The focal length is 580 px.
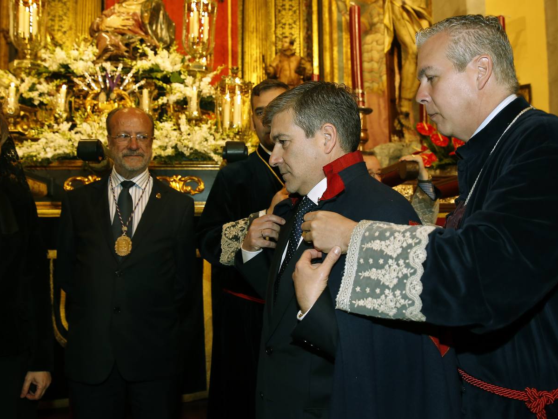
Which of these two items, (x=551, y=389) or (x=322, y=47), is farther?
(x=322, y=47)

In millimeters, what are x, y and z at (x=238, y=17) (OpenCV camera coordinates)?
(-603, -2871, 8657)

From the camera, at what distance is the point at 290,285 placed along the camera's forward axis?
1646 millimetres

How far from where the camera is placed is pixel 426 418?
141cm

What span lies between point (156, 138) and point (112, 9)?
274cm

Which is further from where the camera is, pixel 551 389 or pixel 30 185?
pixel 30 185

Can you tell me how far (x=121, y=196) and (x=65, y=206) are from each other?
0.91 feet

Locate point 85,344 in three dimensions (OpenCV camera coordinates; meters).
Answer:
(-0.89, 0.62, 2.66)

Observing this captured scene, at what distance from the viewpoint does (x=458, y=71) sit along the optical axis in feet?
4.97

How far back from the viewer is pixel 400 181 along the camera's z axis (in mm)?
3179

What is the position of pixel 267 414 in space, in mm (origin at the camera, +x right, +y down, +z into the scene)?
(-32, 582, 1643)

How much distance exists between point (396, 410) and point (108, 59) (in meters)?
5.30

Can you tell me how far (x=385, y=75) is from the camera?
7.88 metres

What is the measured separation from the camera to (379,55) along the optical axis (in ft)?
25.7

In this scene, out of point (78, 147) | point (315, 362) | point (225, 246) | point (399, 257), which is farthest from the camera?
point (78, 147)

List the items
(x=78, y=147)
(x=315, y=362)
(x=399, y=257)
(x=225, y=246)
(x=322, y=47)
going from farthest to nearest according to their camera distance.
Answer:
(x=322, y=47)
(x=78, y=147)
(x=225, y=246)
(x=315, y=362)
(x=399, y=257)

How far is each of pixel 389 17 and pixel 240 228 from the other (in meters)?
6.17

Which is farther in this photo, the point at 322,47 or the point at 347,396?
the point at 322,47

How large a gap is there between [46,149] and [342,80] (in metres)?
4.90

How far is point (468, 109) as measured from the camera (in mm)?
1547

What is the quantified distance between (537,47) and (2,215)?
6060 millimetres

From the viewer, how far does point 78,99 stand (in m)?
5.21

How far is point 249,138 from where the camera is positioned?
183 inches
